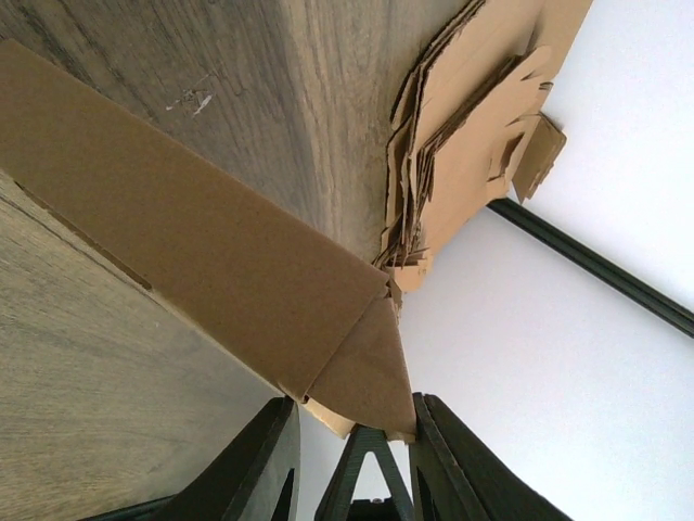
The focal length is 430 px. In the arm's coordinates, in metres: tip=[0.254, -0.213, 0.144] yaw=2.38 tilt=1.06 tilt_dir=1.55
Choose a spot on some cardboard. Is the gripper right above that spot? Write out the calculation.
Cardboard: at (285, 299)
Where the gripper would land: (12, 121)
Offset right in the image ≈ 0.008 m
Offset up in the image ≈ 0.015 m (measured parallel to the ground, though from here the point appears below the landing spot)
Image right, in the arm's axes = (cos(yaw), sin(yaw)) = (cos(2.38), sin(2.38)) = (-0.724, 0.690)
Image up, in the arm's axes = (-sin(yaw), cos(yaw)) = (-0.690, -0.724)
Move = offset right * image right + offset up * image up = 0.008 * (-0.724, 0.690) + 0.015 * (-0.690, -0.724) = (-0.016, -0.005) m
Goal = tip + move = (0.254, -0.213) + (-0.016, -0.005) = (0.238, -0.218) m
Length of the move = sqrt((-0.016)^2 + (-0.005)^2) = 0.017 m
Lined up (within 0.02 m)? 0.017 < 0.02, so yes
